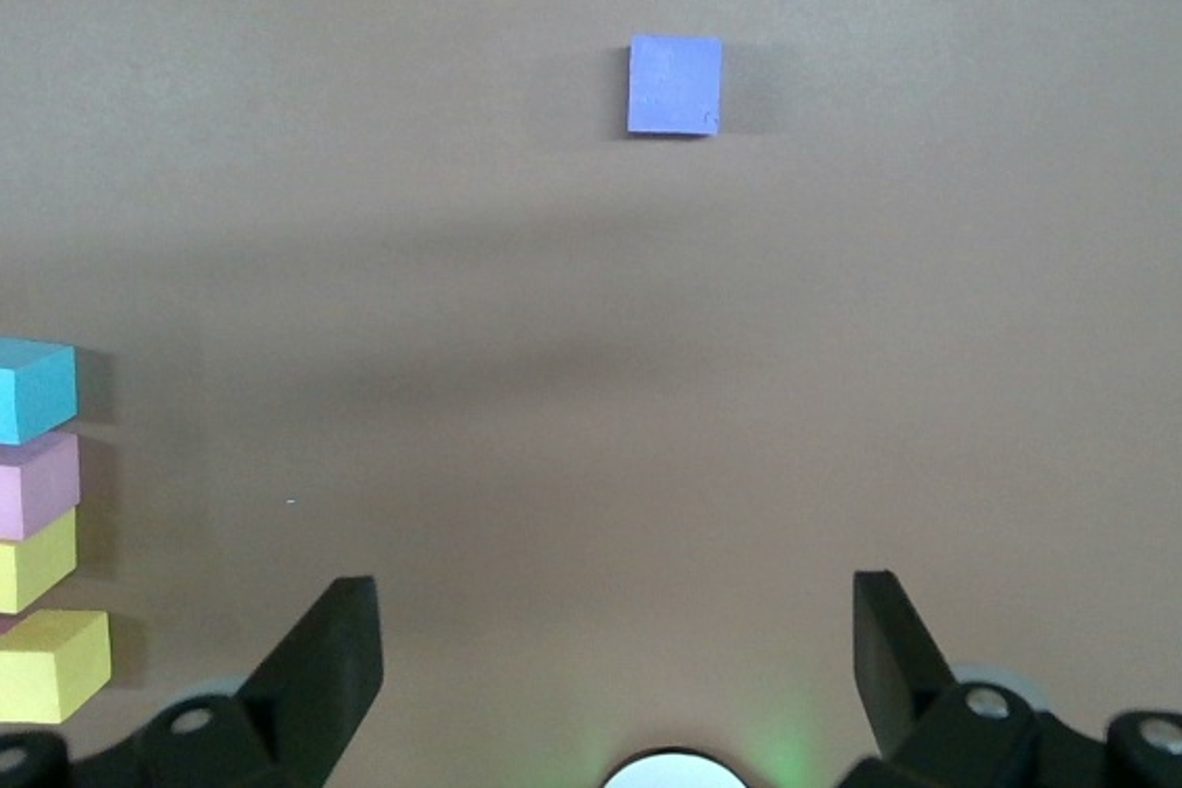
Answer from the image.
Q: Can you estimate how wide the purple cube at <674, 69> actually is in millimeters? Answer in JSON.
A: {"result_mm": 59}
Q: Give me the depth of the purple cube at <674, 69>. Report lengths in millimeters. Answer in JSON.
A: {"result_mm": 526}
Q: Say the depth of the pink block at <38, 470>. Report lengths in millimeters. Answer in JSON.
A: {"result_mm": 620}
